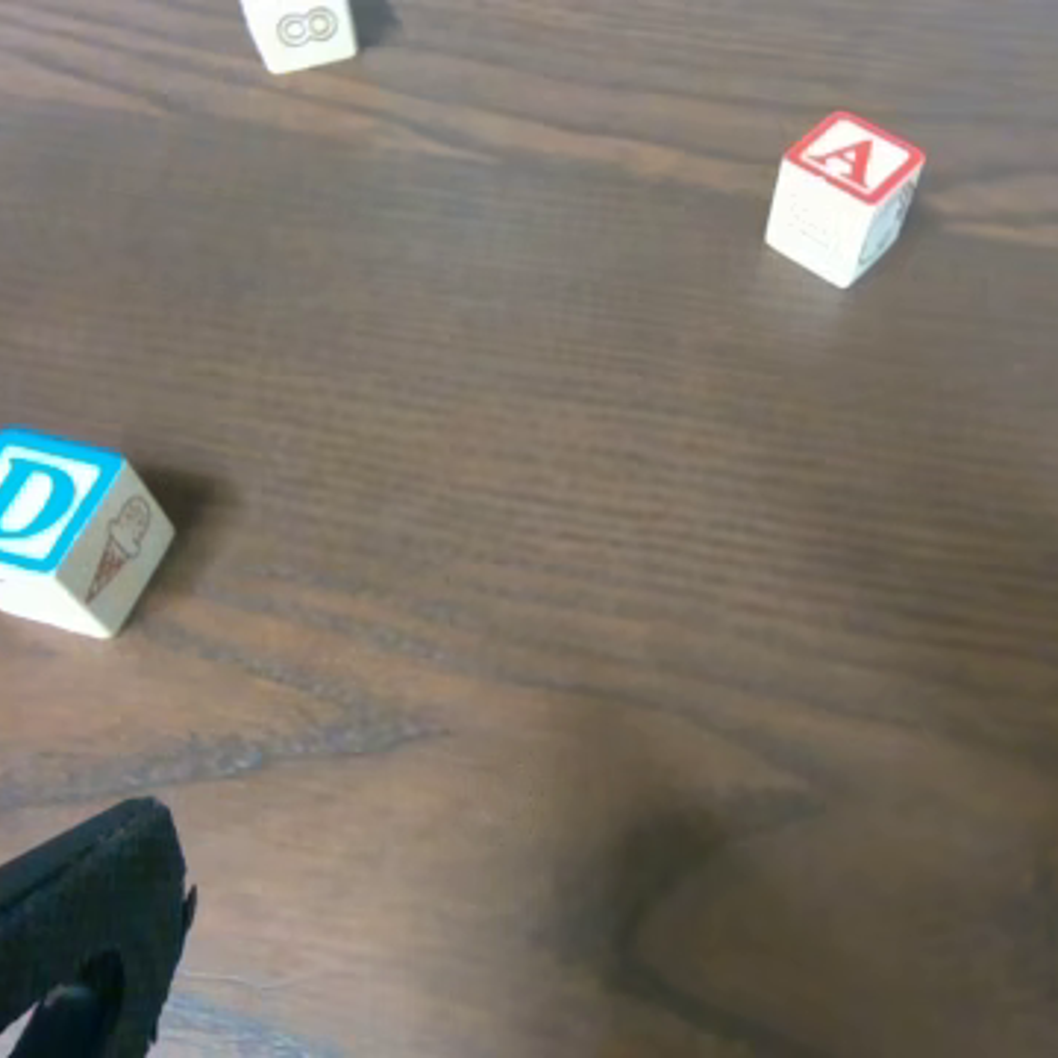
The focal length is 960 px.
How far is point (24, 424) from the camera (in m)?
0.238
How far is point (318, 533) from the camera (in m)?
0.226
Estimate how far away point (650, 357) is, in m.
0.259
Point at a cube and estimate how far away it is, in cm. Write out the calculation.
Location: (45, 530)
Opposite edges: (0, 606), (115, 453)
Span in the image = √((115 - 0)² + (606 - 453)²) = 191 px
True span ≈ 4.1 cm
Depth = focal length × true span / span in the image = 960 × 4.1 / 191 = 20.6 cm
